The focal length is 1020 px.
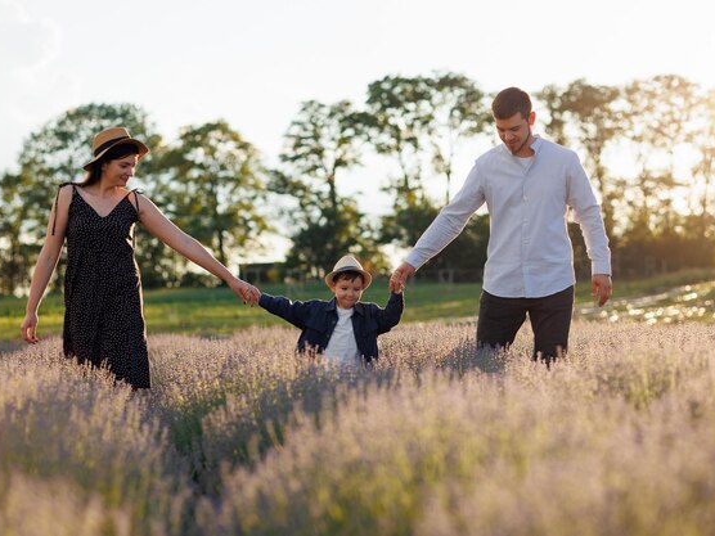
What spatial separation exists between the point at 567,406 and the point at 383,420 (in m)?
0.75

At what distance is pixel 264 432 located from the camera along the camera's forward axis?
4.14 metres

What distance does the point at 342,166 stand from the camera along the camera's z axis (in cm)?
4743

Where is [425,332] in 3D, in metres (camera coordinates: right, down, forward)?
(0.57, 0.54, 8.58)

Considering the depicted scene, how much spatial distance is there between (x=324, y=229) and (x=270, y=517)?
4198cm

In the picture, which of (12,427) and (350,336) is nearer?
(12,427)

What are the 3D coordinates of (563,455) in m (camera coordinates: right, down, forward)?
(0.57, 0.52, 2.81)

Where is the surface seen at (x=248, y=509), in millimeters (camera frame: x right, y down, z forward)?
(-296, 658, 2759)

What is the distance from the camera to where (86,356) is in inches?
234

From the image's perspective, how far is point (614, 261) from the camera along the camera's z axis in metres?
46.7

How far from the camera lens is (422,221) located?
43687 mm

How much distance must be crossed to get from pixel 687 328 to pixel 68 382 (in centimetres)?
432

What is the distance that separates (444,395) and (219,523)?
930 mm

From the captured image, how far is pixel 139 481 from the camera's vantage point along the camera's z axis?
10.6 ft

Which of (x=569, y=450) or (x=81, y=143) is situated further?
(x=81, y=143)

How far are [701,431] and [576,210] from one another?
3168 millimetres

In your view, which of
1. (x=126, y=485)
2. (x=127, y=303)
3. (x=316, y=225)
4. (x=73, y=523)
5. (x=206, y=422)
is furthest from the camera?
(x=316, y=225)

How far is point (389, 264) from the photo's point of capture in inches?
1906

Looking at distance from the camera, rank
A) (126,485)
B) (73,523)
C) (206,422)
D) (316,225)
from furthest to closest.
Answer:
(316,225) > (206,422) > (126,485) > (73,523)

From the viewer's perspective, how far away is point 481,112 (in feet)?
149

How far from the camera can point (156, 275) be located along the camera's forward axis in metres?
48.6

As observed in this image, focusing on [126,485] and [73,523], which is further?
[126,485]

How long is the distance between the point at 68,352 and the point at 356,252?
41178 mm
